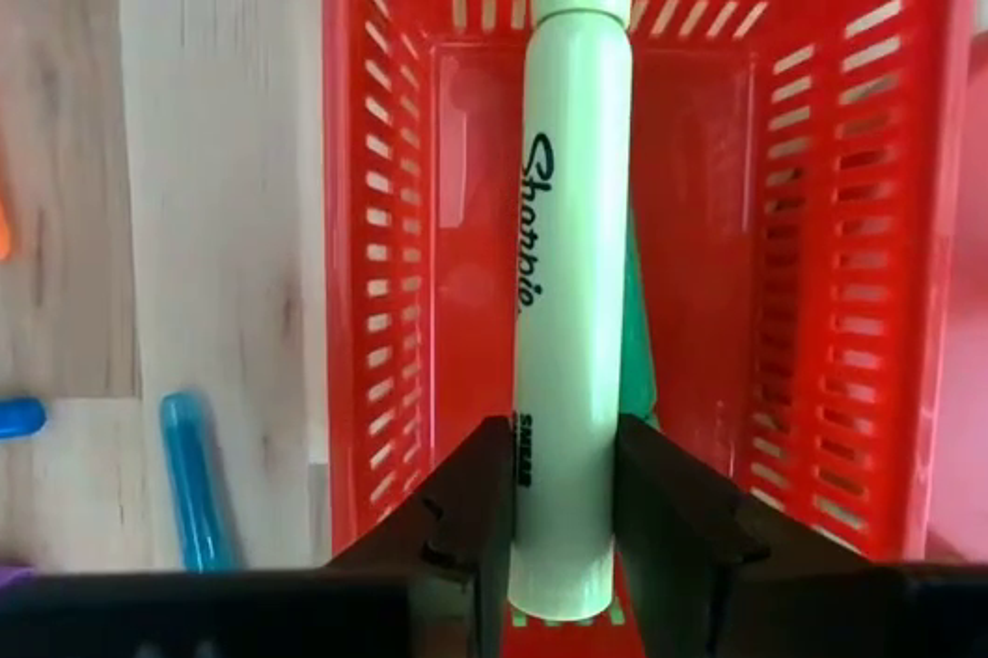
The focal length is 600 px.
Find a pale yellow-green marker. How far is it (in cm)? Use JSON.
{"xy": [580, 56], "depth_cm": 8.3}
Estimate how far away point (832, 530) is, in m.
0.135
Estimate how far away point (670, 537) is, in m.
0.072
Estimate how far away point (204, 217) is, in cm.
15.7
